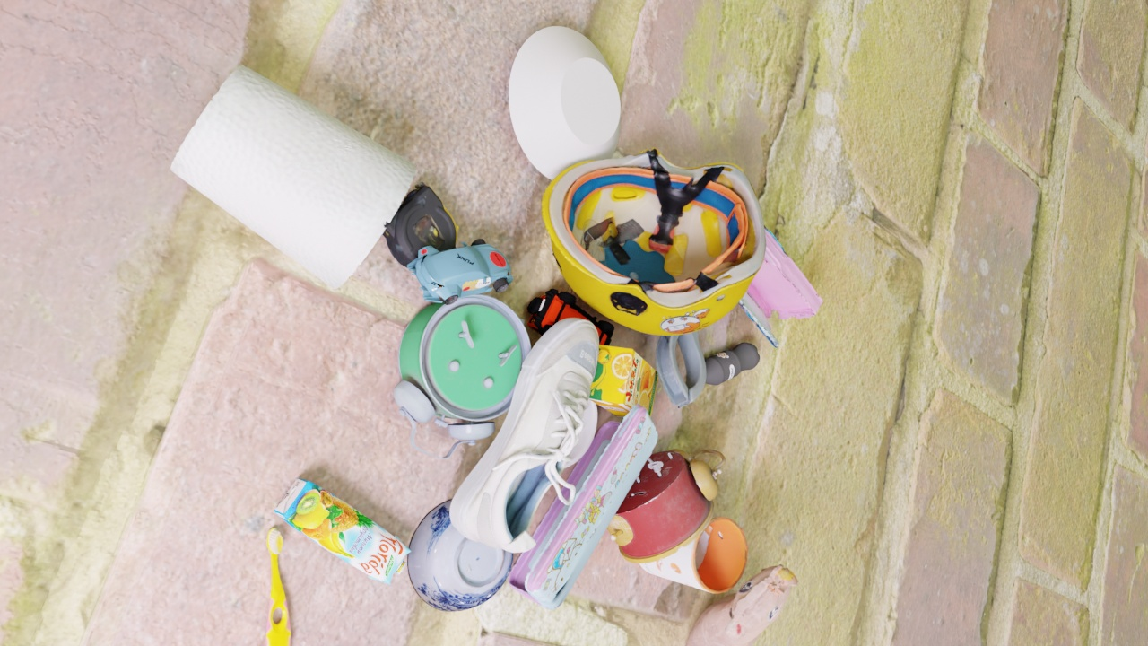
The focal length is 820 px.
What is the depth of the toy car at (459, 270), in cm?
78.6
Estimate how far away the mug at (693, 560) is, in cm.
93.8
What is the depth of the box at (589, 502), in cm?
84.0
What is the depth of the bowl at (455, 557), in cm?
81.5
